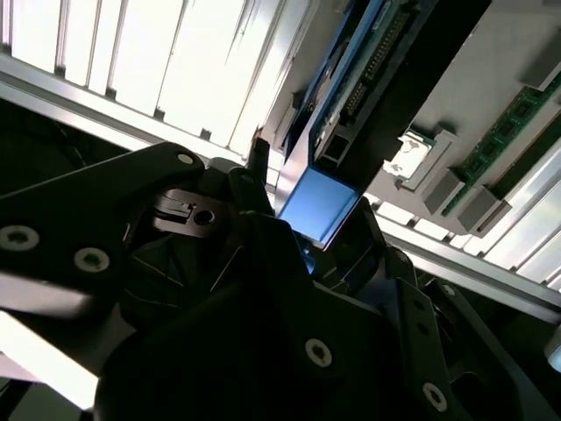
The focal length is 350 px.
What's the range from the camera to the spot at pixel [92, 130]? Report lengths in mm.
Close to 285 mm.
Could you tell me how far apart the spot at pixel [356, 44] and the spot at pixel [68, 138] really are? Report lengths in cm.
About 128.4 cm.
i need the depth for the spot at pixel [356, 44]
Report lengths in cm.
Roughly 13.6 cm.
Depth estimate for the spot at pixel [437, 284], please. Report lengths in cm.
I'd say 11.7 cm.
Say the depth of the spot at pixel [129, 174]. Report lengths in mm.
About 89 mm from the camera.
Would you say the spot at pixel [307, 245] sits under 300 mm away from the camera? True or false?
True.
